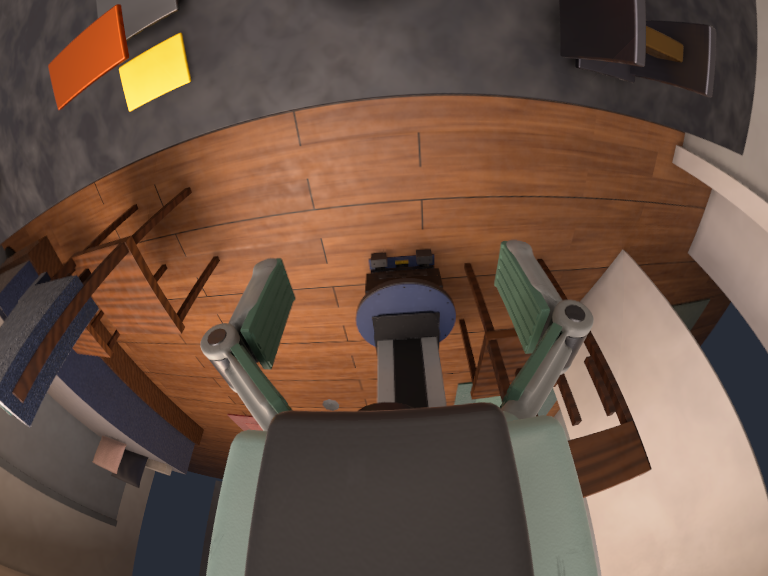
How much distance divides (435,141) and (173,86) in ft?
3.272

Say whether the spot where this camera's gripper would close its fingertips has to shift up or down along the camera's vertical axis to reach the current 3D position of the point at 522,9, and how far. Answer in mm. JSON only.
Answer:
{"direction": "up", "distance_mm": 218}

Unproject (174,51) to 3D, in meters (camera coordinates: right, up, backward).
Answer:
(-0.184, 0.208, -0.165)

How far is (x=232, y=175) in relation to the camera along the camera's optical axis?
109.7 cm

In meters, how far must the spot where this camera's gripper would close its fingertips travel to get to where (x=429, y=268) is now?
1.234

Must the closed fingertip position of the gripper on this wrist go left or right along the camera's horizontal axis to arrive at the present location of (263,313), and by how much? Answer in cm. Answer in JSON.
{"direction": "left", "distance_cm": 4.9}

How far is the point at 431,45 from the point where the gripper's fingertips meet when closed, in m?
0.192

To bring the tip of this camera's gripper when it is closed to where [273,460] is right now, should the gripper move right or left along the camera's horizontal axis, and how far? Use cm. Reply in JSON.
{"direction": "left", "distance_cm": 1.7}

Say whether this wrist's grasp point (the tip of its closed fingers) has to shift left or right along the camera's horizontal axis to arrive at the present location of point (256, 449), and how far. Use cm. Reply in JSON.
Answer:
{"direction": "left", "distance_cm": 2.9}

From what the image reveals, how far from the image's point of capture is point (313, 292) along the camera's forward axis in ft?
4.962

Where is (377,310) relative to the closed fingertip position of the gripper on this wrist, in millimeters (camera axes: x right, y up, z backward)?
(-31, -101, -1123)

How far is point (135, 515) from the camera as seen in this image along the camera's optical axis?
228.8cm

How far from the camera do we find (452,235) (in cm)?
130.1

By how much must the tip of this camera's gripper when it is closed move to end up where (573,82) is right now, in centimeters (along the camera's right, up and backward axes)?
(16.6, 17.5, -5.6)

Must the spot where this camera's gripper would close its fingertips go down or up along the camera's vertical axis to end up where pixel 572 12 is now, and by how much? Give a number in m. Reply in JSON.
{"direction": "up", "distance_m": 0.193}

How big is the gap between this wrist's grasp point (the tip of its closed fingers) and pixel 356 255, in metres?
1.248

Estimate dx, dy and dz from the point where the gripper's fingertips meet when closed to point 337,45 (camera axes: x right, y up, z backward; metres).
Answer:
(-0.040, 0.182, -0.049)

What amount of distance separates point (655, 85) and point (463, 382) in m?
2.119

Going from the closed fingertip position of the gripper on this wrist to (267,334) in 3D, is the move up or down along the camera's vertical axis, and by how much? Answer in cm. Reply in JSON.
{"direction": "down", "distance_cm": 2.7}

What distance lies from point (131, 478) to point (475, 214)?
382.0 cm
